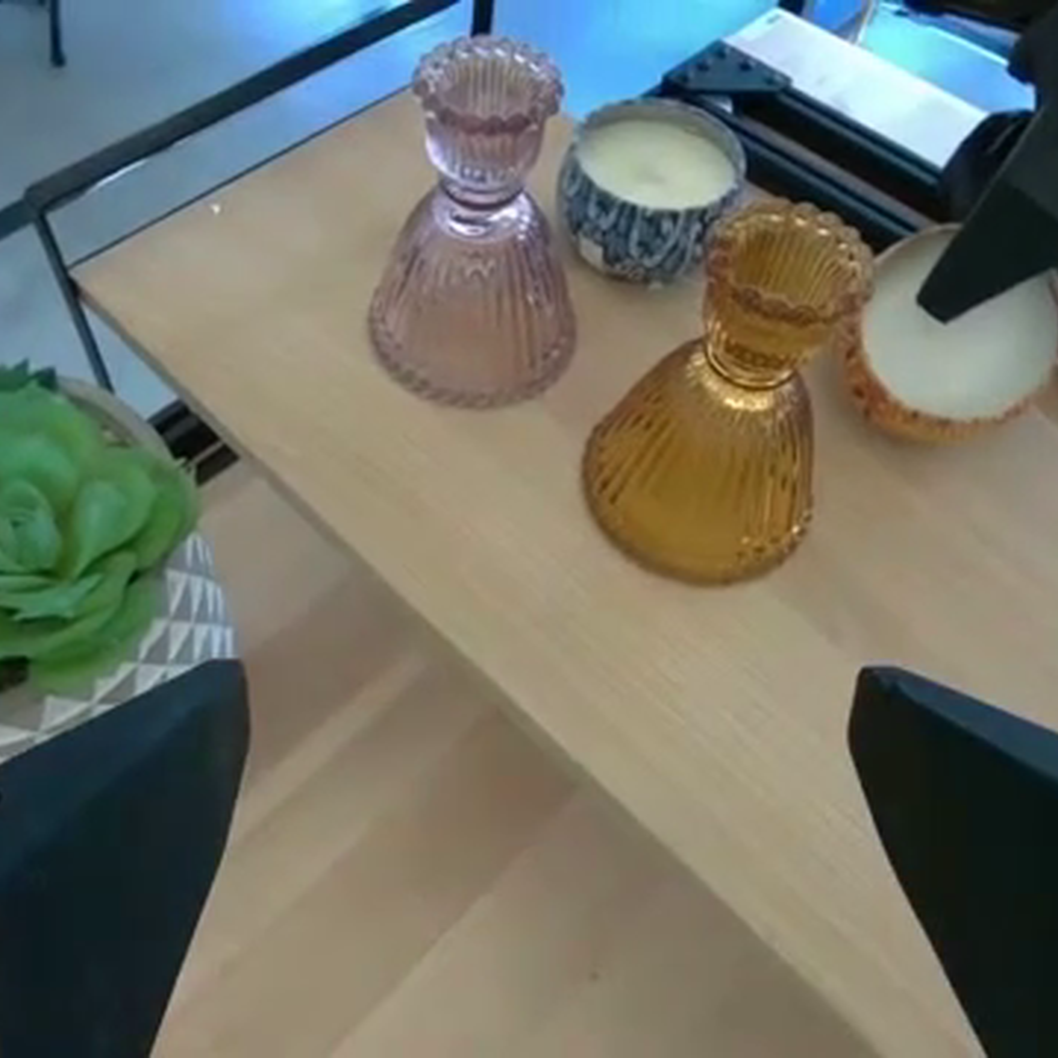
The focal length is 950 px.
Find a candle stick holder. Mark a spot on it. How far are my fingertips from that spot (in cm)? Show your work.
Where the fingertips would meet: pixel (546, 704), depth ~ 11.0 cm
Candle stick holder: pixel (700, 451), depth ~ 25.5 cm
Forward = object depth - fingertip depth = 25.5 - 11.0 = 14.5 cm
Right of the fingertips ~ 5.5 cm
Down from the fingertips ~ -4.2 cm
Straight-line distance = sqrt(forward**2 + right**2 + down**2) = sqrt(14.5**2 + 5.5**2 + (-4.2)**2) = 16.1 cm
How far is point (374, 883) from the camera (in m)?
0.370
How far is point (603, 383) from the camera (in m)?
0.312
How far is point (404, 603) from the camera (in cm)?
26.9
